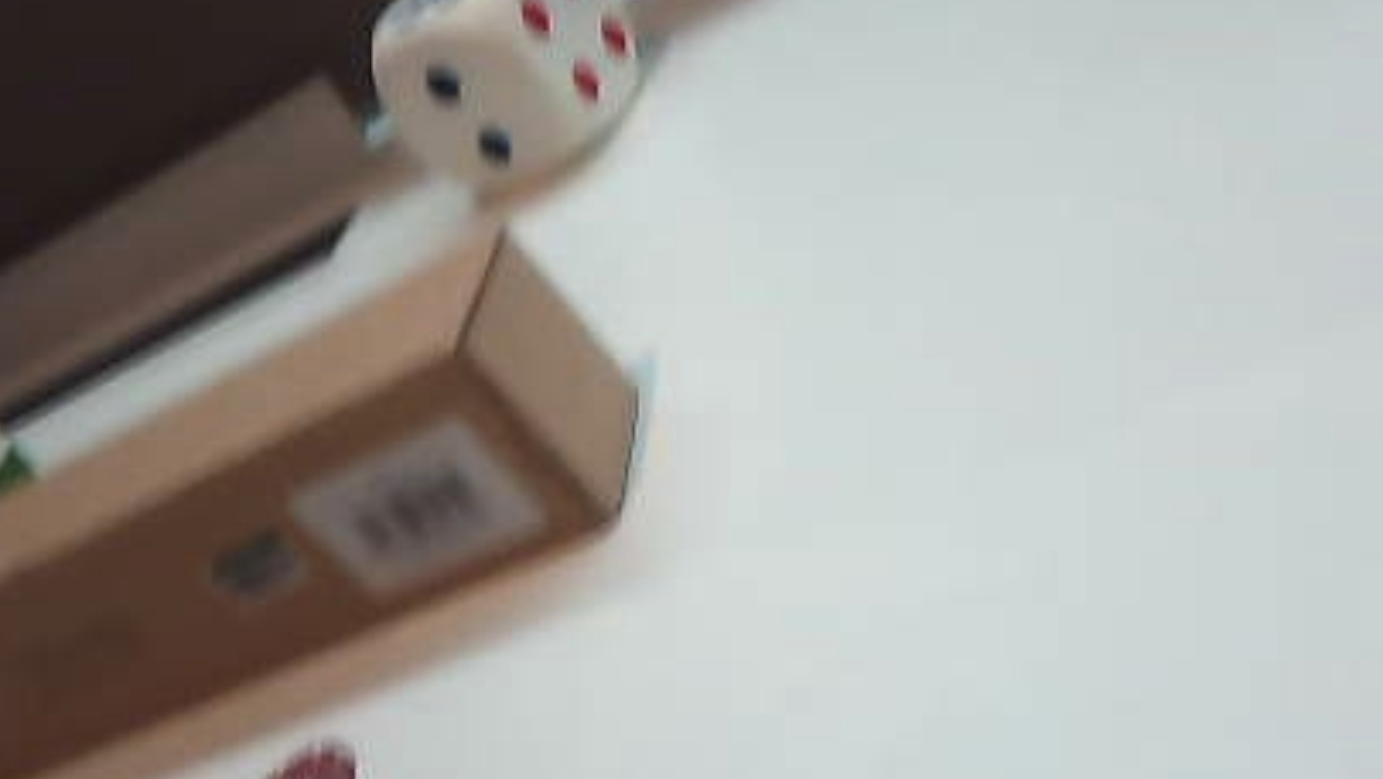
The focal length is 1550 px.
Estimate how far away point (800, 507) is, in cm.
36.0
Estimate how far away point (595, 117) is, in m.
0.621
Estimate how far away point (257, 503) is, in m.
0.410
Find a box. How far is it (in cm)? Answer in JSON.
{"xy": [438, 439], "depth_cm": 38.9}
